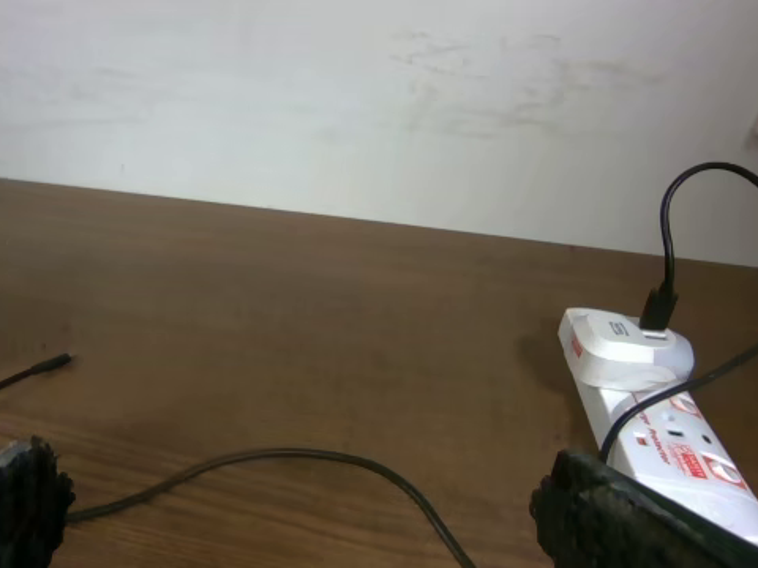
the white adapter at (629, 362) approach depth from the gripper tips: 20 centimeters.
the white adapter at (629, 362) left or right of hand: Right.
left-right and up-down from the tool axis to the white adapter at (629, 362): Right by 20 centimeters, down by 11 centimeters.
